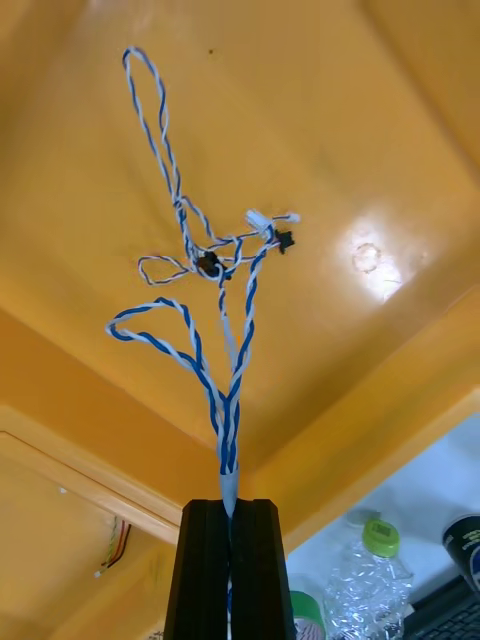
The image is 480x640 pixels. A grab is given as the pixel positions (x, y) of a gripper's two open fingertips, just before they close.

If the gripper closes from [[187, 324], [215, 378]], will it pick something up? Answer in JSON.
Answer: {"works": false, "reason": "blocked"}

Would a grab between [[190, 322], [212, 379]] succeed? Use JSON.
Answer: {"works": false, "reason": "blocked"}

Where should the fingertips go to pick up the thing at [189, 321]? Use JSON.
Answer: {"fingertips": [[165, 348], [228, 340]]}

